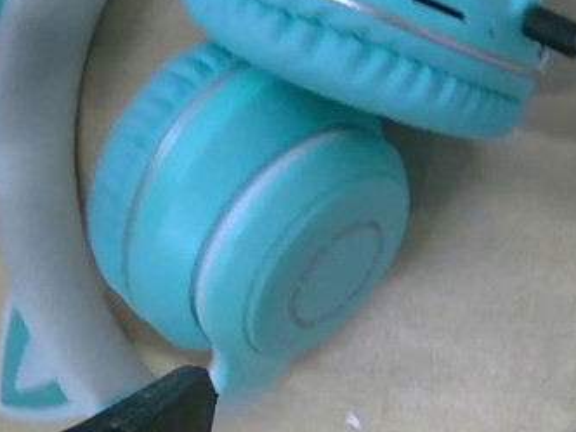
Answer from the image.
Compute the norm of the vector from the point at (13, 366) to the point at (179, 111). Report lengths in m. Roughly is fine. Looks like 0.14 m.
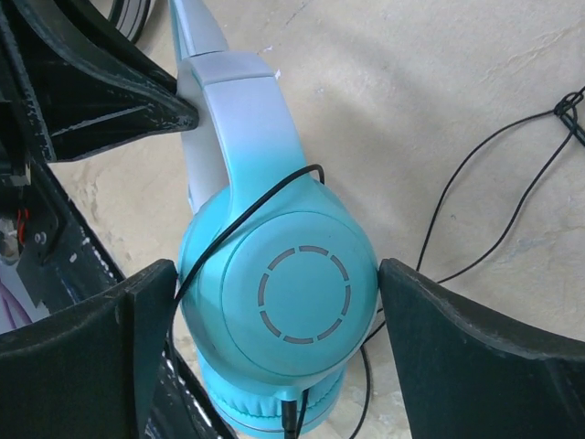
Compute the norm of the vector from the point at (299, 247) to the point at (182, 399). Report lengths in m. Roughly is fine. Looks like 0.26 m.
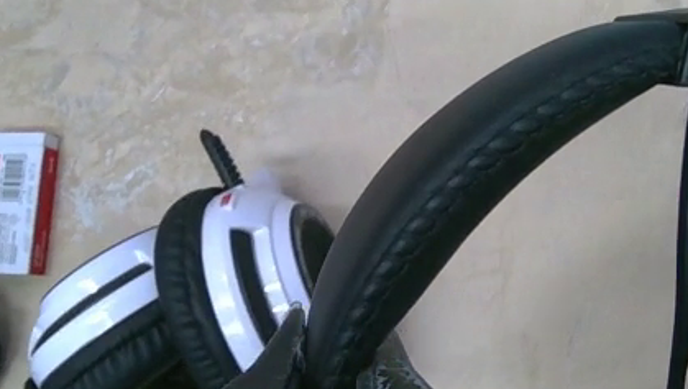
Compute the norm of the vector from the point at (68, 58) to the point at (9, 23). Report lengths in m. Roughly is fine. Looks like 0.05 m.
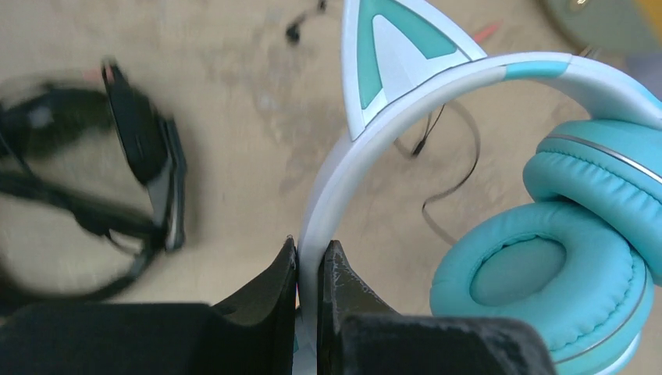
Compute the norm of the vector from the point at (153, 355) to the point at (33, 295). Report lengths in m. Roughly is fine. Looks like 0.33 m.
